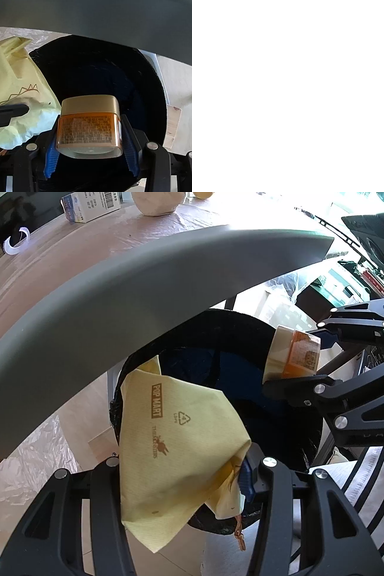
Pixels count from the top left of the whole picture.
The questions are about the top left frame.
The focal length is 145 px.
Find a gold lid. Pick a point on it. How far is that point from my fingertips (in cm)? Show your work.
Where the fingertips would meet: at (93, 125), depth ≈ 12.9 cm
Gold lid: at (89, 105), depth ≈ 9.2 cm
Forward = object depth − fingertip depth = 9.2 − 12.9 = -3.7 cm
Right of the fingertips ≈ -0.3 cm
Down from the fingertips ≈ -2.4 cm
Total distance = √(forward² + right² + down²) = √((-3.7)² + (-0.3)² + (-2.4)²) = 4.4 cm
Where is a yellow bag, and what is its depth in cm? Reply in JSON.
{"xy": [5, 77], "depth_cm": 9.7}
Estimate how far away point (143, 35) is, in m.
0.06
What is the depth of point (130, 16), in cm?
5.4
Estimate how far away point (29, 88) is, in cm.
11.3
